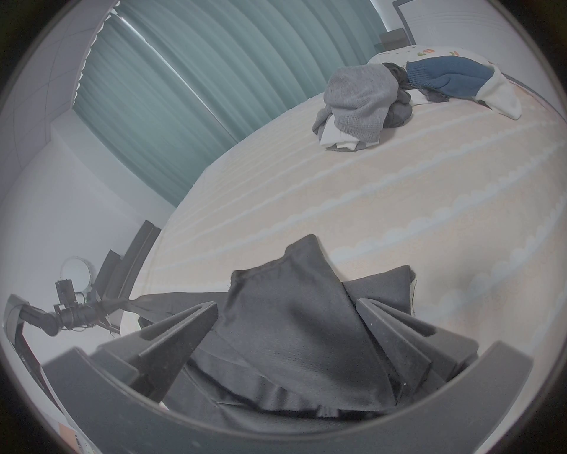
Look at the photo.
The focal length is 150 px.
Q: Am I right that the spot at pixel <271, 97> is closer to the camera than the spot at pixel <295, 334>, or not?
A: No.
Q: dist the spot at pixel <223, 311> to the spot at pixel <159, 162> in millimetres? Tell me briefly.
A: 2441 millimetres
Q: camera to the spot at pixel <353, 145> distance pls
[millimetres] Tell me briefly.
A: Close to 233 millimetres.
